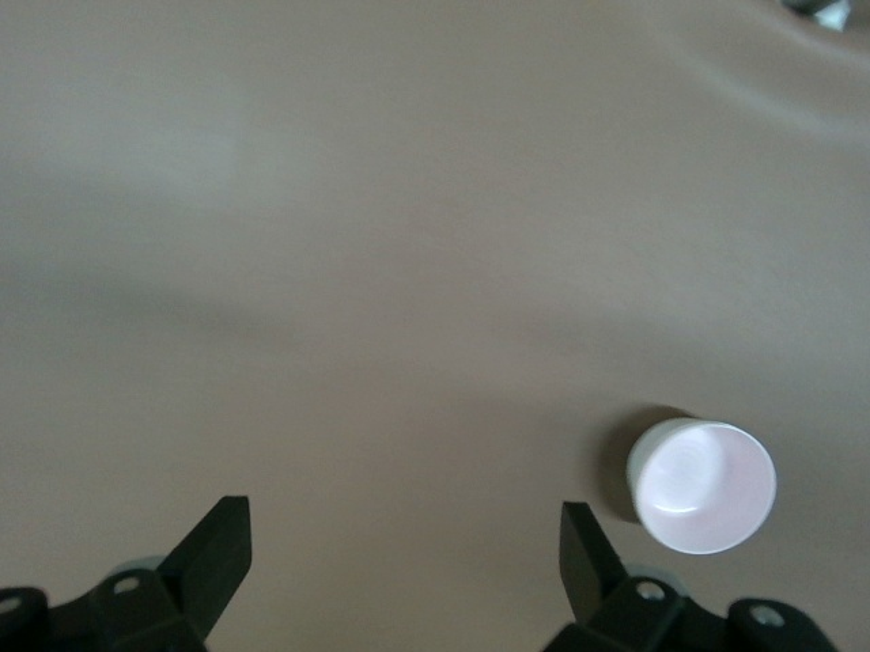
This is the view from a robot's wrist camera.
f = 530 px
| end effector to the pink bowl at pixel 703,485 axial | 12 inches |
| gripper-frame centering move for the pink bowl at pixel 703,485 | 10 inches to the right, 4 inches down |
